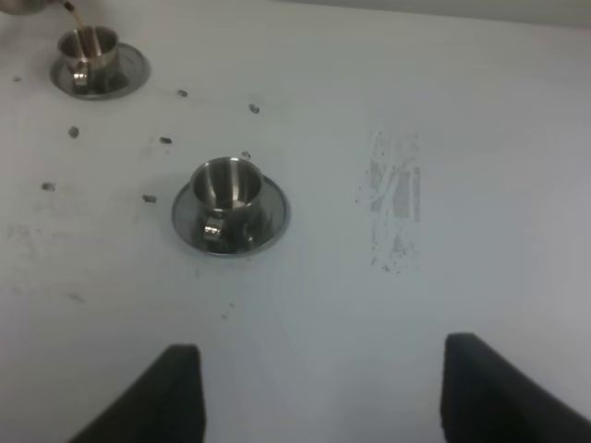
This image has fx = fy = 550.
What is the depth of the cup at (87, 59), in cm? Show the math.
Real size ≈ 5.1 cm
Opposite edges: (64, 59), (118, 59)
Size in pixels = 118 - 64 = 54 px
Depth = focal length * real size / size in pixels = 550 * 5.1 / 54 = 51.9 cm
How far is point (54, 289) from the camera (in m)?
0.419
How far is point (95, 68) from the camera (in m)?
0.553
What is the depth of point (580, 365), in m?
0.396
